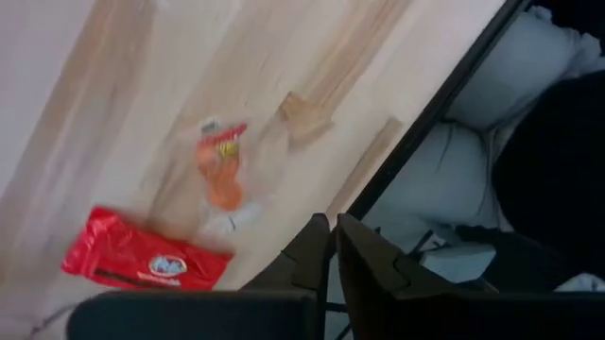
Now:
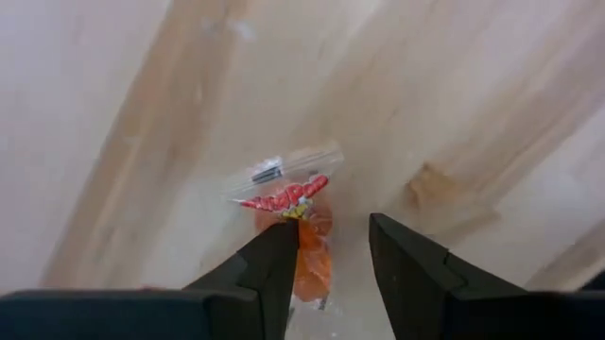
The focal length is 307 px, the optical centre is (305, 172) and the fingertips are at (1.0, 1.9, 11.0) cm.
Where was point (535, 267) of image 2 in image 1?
[358, 155]
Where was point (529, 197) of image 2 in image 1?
[349, 109]
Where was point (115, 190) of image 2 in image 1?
[67, 127]
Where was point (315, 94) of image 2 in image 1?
[215, 51]
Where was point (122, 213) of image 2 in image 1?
[73, 146]
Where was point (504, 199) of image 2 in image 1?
[336, 111]
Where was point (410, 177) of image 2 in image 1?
[281, 101]
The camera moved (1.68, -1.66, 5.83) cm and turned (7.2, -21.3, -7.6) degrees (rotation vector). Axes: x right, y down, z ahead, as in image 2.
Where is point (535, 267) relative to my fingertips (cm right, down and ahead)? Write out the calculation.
In image 1: (358, 155)
Lens distortion: small
With the camera's turn undone = (358, 155) rotated by (-7.2, 21.3, 7.6) degrees = (490, 211)
Shift in y = 211 - 267 = -56 px
Pixels from centre = 211 - 172 = 39 px
Depth = (focal length * move down - pixels from centre * move ahead) / shift = (307 * (-1.66) - 39 * 5.83) / (-56) = (-509.62 - 227.37) / (-56) = -736.99 / (-56) = 13.2 cm
Right of the camera = (x - centre x) * depth / focal length = (535 - 305) * 13.2 / 307 = 9.9 cm
Down from the camera = (y - centre y) * depth / focal length = (267 - 172) * 13.2 / 307 = 4.1 cm
From the fingertips = (right, down, depth) - fingertips = (9.9, 4.1, 13.2) - (1.0, 1.9, 11.0) = (8.9, 2.2, 2.2) cm
If I closed now, would that point be between the fingertips? no
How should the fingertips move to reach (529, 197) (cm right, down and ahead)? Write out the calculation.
In image 1: (349, 109)
Lens distortion: small
With the camera's turn undone = (349, 109) rotated by (-7.2, 21.3, 7.6) degrees = (483, 158)
Shift in x = 483 - 529 = -46 px
Pixels from centre = 483 - 305 = 178 px
Depth = (focal length * move right - pixels from centre * move ahead) / shift = (307 * 1.68 - 178 * 5.83) / (-46) = (515.76 - 1037.74) / (-46) = -521.98 / (-46) = 11.3 cm
Right of the camera = (x - centre x) * depth / focal length = (529 - 305) * 11.3 / 307 = 8.2 cm
Down from the camera = (y - centre y) * depth / focal length = (197 - 172) * 11.3 / 307 = 0.9 cm
From the fingertips = (right, down, depth) - fingertips = (8.2, 0.9, 11.3) - (1.0, 1.9, 11.0) = (7.2, -1.0, 0.3) cm
If I closed now, would that point be between the fingertips? no
